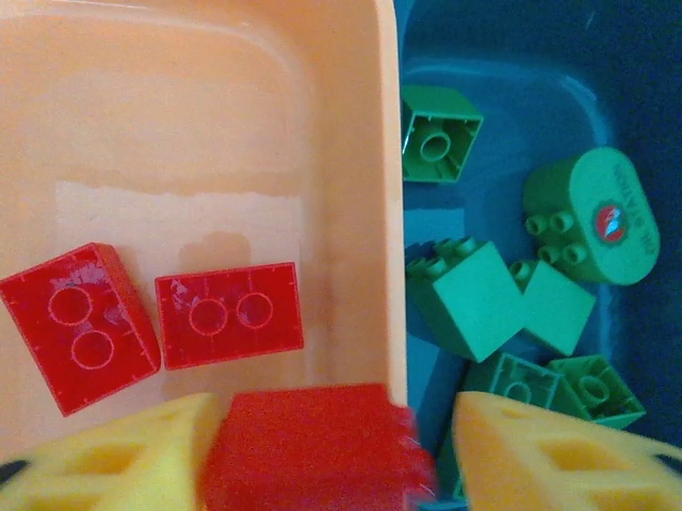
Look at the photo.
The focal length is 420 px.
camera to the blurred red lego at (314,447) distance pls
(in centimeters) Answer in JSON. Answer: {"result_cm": 7.8}
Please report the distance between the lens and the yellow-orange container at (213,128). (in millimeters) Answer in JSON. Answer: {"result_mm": 174}
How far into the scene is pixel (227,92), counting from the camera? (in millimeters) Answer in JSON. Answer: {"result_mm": 175}
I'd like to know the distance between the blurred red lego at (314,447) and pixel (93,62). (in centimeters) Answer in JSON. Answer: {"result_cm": 16.7}
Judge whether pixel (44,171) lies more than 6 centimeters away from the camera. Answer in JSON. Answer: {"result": true}
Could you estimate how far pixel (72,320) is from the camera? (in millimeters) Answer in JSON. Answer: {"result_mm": 133}
